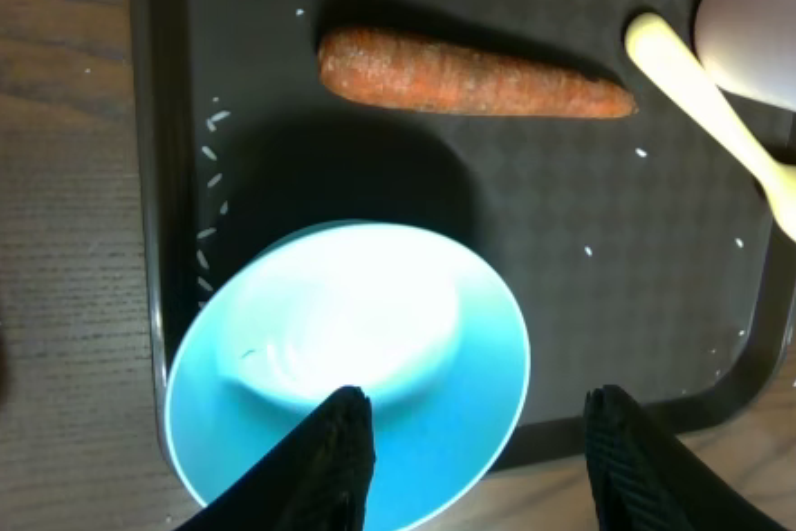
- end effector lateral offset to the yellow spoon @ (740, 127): Right: 12.3 cm.
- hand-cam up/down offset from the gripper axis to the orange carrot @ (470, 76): Up: 2.3 cm.
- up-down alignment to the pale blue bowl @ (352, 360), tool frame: Down: 8.8 cm.
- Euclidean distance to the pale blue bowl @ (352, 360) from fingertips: 15.3 cm.
